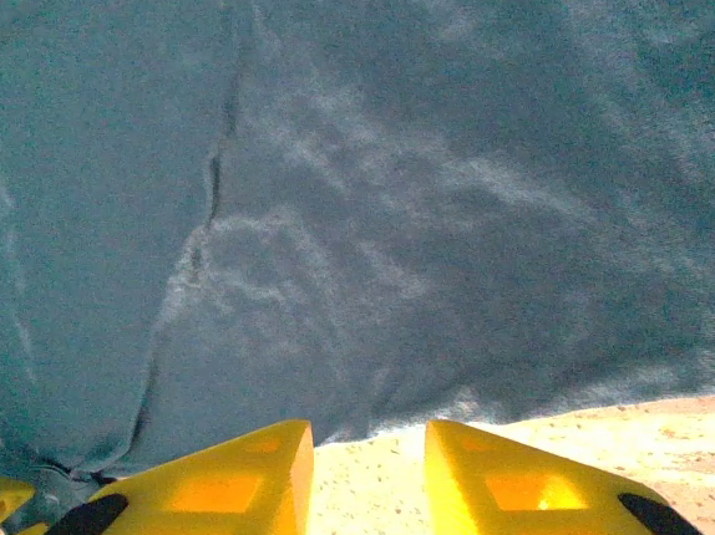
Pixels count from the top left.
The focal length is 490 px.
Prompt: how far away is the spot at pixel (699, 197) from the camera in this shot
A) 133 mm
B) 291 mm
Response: A) 133 mm

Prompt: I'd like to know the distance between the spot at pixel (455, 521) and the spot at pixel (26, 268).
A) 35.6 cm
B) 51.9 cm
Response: A) 35.6 cm

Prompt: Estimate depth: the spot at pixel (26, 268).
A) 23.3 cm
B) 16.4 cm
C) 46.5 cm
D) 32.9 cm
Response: D) 32.9 cm

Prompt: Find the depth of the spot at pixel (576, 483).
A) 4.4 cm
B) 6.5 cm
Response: B) 6.5 cm

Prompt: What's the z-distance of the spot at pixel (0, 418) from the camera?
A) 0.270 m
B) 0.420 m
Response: B) 0.420 m

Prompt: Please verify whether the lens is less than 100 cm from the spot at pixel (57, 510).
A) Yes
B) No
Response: A) Yes

